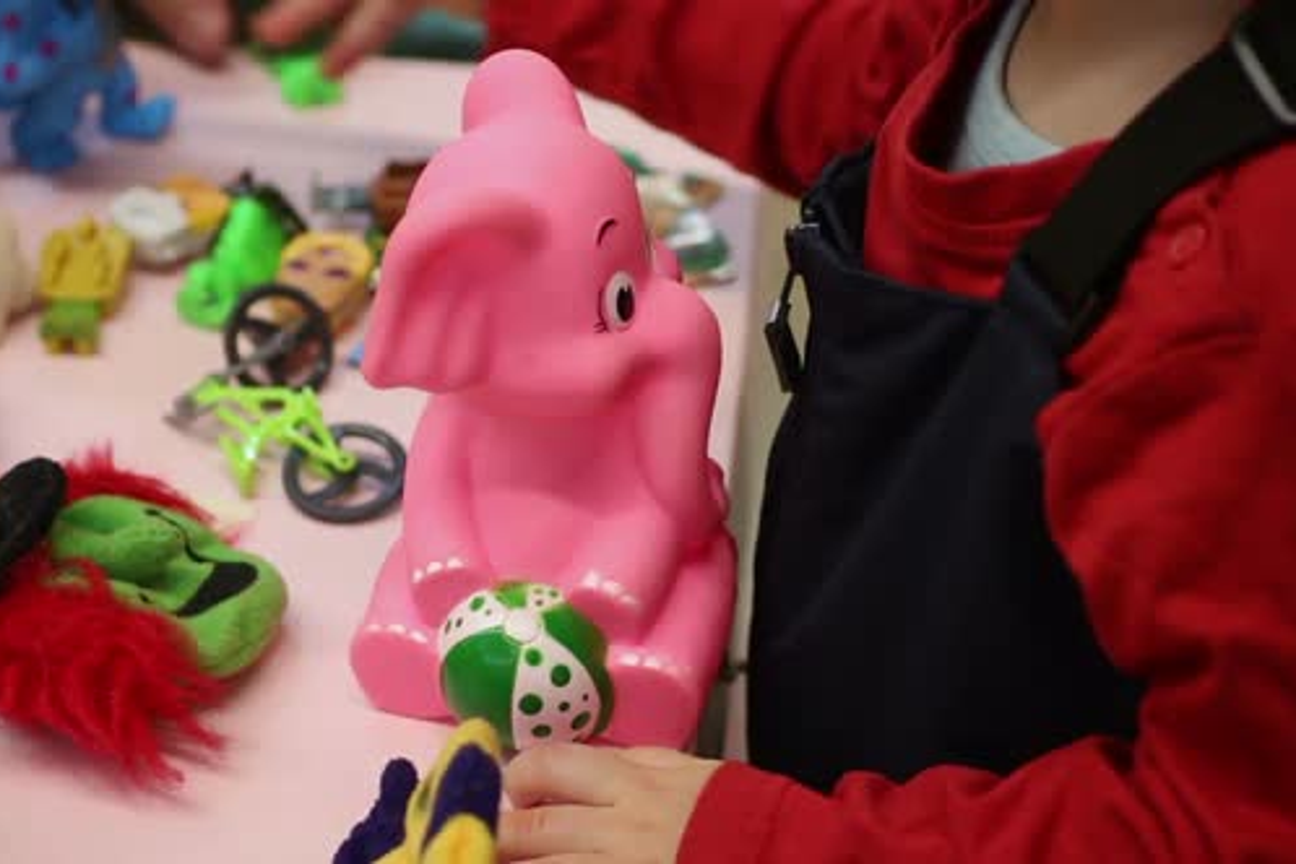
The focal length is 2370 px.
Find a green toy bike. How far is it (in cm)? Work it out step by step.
Location: (300, 430)
Opposite edges: (209, 376), (391, 506)
Size in pixels = √((391 − 209)² + (506 − 376)²) = 224 px
True size ≈ 6.8 cm
Depth = focal length × true size / size in pixels = 2370 × 6.8 / 224 = 71.9 cm
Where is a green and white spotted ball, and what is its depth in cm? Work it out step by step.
Location: (526, 664)
Opposite edges: (448, 615), (607, 719)
Size in pixels = √((607 − 448)² + (719 − 615)²) = 190 px
True size ≈ 4.7 cm
Depth = focal length × true size / size in pixels = 2370 × 4.7 / 190 = 58.6 cm
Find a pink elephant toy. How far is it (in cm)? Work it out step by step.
Location: (550, 409)
Opposite edges: (503, 55), (612, 742)
Size in pixels = √((612 − 503)² + (742 − 55)²) = 696 px
True size ≈ 17.7 cm
Depth = focal length × true size / size in pixels = 2370 × 17.7 / 696 = 60.3 cm
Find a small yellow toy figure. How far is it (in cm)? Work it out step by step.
Location: (81, 284)
Opposite edges: (63, 352), (94, 219)
Size in pixels = √((94 − 63)² + (352 − 219)²) = 137 px
True size ≈ 4.5 cm
Depth = focal length × true size / size in pixels = 2370 × 4.5 / 137 = 77.8 cm
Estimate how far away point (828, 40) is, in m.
0.72
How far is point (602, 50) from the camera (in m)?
0.77
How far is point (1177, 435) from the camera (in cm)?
48.4
